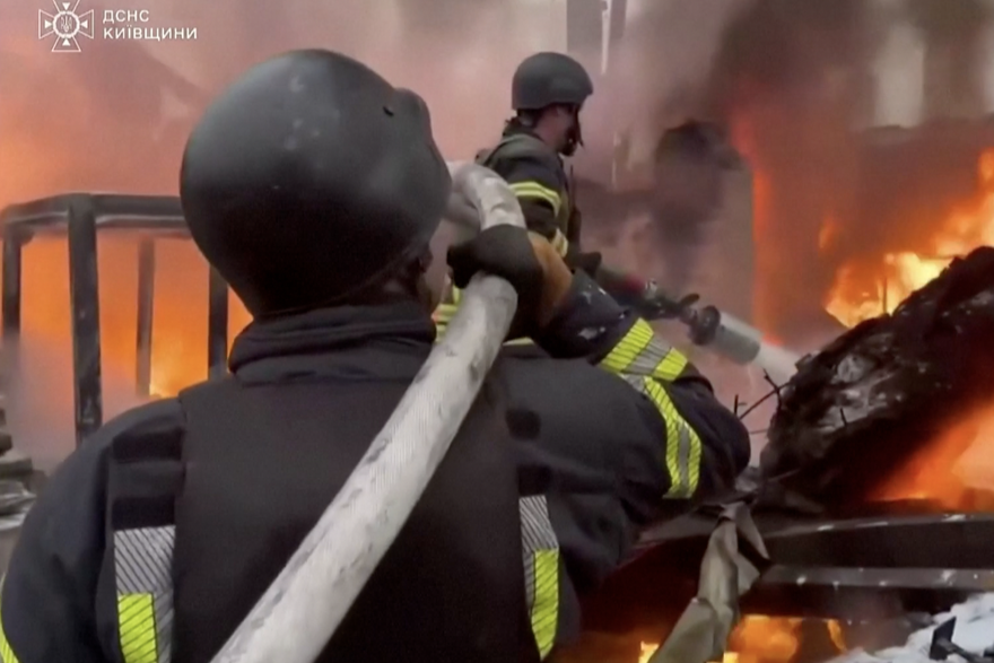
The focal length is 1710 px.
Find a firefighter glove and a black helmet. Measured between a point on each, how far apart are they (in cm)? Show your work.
Firefighter glove: at (516, 270), depth ≈ 184.0 cm
Black helmet: at (311, 181), depth ≈ 170.1 cm
Gap in the image plane ≈ 22.2 cm
Depth gap = 184.0 - 170.1 = 13.9 cm
Total distance = √(gap in the image plane² + depth gap²) = √(22.2² + 13.9²) = 26.2 cm
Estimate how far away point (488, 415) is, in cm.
173.2
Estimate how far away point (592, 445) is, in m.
1.749
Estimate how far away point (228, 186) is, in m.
1.712
